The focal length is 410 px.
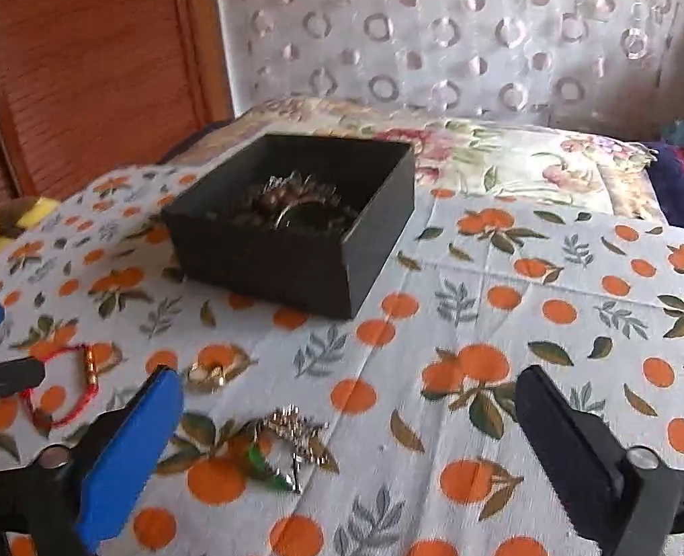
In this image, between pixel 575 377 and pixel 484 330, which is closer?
pixel 575 377

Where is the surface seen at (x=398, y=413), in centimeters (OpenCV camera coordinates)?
(2.6, 6.3, 18.3)

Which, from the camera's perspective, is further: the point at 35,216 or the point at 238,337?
the point at 35,216

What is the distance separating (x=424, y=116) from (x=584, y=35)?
1035mm

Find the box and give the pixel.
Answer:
(297, 226)

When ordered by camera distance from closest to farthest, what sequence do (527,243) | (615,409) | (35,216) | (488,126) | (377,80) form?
(615,409) → (527,243) → (35,216) → (488,126) → (377,80)

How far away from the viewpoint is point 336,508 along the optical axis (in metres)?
0.15

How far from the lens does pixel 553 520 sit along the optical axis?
0.13 metres

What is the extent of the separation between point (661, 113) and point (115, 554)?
90.68 inches

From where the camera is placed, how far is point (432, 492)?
0.495 ft

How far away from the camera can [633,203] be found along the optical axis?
31.40 inches

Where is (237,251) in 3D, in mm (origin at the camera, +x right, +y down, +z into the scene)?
(-59, -15, 229)

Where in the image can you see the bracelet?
(59, 388)

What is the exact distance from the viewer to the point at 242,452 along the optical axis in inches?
6.79

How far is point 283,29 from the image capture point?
189.7 centimetres

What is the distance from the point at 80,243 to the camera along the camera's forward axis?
0.33 meters

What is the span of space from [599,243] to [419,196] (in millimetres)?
149

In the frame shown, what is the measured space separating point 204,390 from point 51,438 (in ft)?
0.32

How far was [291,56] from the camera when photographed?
1.98 meters
